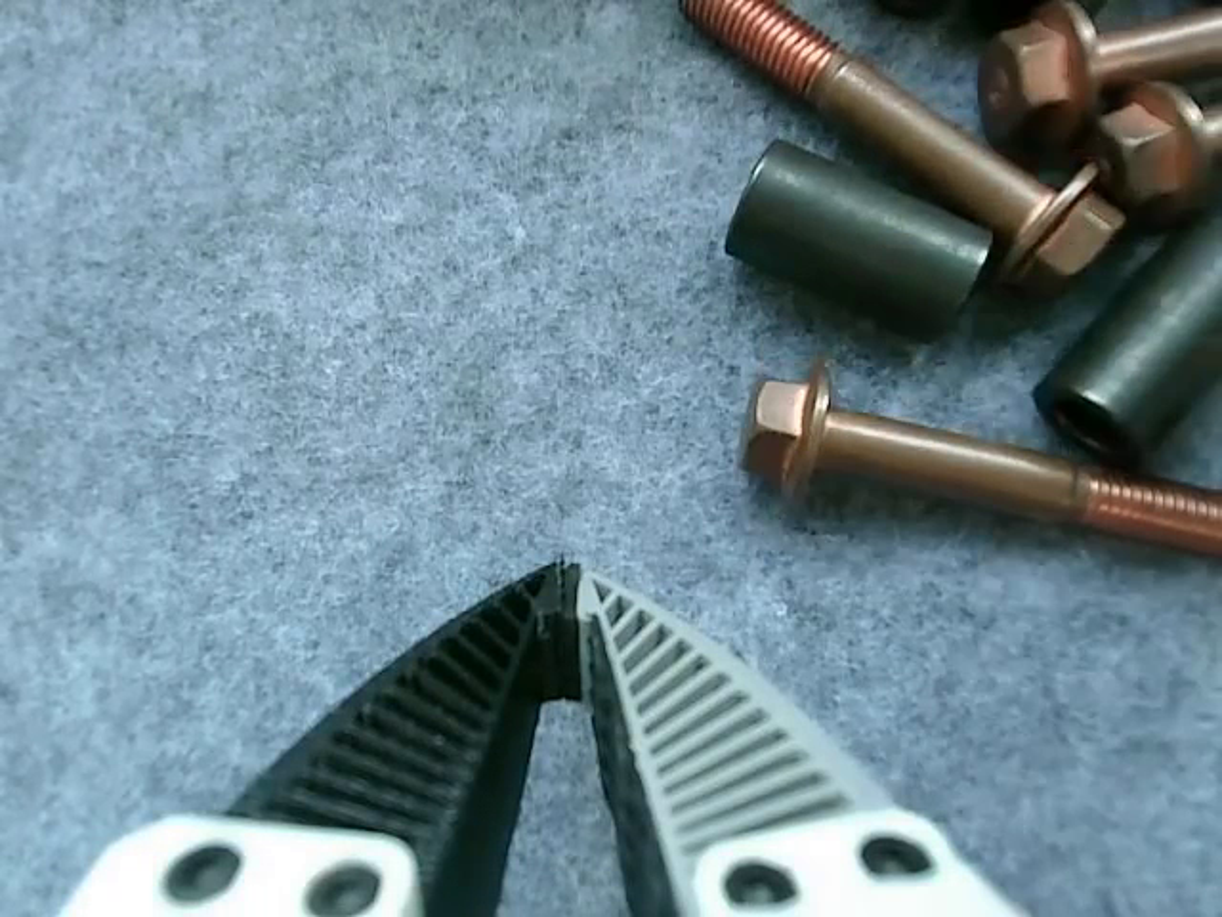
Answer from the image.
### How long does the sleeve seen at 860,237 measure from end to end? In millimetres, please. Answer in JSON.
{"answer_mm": 45}

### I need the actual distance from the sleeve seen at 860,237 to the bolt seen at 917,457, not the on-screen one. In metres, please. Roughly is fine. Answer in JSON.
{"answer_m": 0.04}

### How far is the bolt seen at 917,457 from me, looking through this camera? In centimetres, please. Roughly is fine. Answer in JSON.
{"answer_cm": 16}

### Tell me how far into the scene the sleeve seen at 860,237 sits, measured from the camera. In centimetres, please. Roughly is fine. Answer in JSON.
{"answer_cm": 16}

